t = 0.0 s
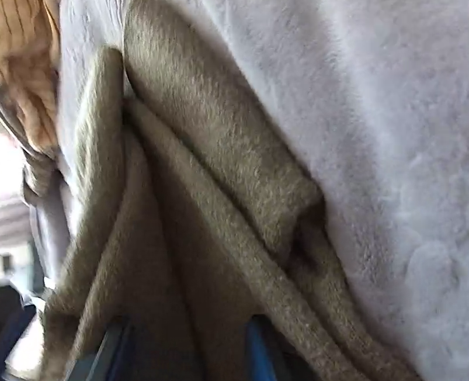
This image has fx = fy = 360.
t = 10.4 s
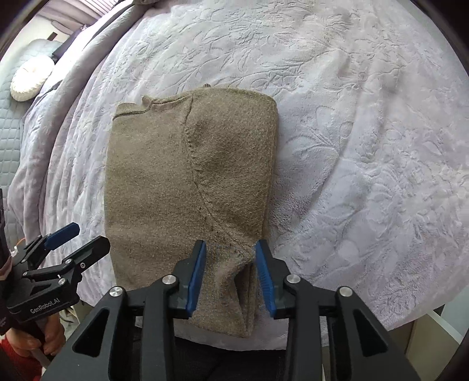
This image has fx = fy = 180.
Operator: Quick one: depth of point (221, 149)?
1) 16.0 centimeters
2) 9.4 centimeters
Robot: 1)
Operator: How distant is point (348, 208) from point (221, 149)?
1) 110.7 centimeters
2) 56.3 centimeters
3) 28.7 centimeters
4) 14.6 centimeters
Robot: 4)
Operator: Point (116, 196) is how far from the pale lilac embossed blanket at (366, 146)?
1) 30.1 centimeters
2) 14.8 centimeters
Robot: 1)
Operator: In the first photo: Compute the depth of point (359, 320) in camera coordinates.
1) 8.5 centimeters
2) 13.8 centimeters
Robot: 1)
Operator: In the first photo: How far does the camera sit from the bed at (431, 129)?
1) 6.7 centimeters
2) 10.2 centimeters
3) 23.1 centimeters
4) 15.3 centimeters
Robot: 1)
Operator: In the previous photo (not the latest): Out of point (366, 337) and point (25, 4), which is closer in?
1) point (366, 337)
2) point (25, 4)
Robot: 1)
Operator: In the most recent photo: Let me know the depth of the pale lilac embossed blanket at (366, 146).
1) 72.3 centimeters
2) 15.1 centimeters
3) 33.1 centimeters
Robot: 2)
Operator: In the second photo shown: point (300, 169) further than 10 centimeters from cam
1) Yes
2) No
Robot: 1)
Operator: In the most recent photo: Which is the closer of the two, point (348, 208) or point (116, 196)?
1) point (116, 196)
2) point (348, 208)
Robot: 2)
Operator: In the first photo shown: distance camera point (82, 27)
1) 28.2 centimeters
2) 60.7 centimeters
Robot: 1)
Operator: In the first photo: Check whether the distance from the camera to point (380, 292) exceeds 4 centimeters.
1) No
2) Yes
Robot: 2)
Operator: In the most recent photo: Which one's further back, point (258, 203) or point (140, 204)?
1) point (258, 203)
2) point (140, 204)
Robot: 2)
